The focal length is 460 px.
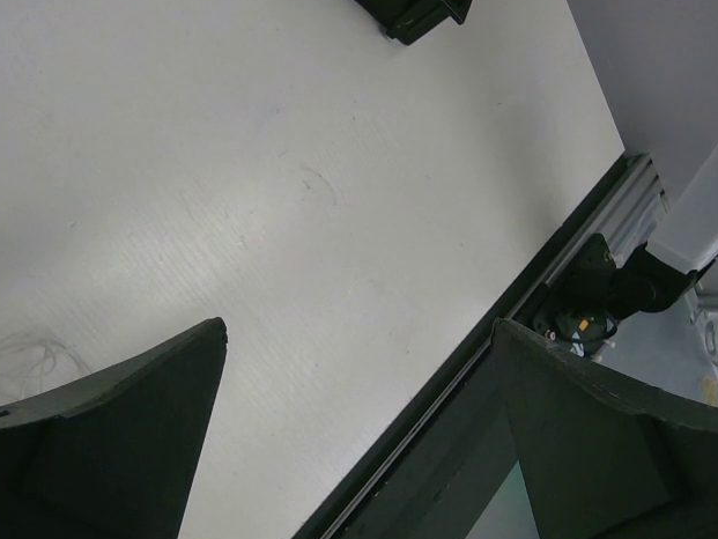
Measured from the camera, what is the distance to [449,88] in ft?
1.648

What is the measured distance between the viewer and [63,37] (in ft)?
1.018

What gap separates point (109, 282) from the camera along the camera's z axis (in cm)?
31.9

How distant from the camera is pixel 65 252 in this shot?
30.5cm

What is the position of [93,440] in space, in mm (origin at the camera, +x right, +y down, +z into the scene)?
(-46, 29, 77)

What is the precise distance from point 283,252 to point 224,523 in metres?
0.222

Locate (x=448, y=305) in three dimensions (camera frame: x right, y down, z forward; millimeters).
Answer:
(96, 39, 489)

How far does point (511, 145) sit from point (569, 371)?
0.511 meters

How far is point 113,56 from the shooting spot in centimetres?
32.7

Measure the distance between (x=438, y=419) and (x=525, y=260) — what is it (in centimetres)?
22.6

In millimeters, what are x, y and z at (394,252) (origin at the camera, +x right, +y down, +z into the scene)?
(36, -17, 453)

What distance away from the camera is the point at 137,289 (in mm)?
328

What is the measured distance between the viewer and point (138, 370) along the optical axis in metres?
0.098

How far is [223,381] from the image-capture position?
358 millimetres

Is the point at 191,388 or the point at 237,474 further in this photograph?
the point at 237,474

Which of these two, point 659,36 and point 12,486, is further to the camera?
point 659,36

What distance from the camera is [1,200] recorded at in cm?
28.9

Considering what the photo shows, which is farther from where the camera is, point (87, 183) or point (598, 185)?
point (598, 185)

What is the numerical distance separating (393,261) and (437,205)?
86 mm

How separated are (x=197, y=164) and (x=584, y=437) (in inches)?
13.27

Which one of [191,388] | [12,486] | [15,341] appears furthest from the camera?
[15,341]

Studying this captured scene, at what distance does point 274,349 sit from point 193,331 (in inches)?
10.14

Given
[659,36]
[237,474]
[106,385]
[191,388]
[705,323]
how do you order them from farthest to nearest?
[705,323] → [659,36] → [237,474] → [191,388] → [106,385]
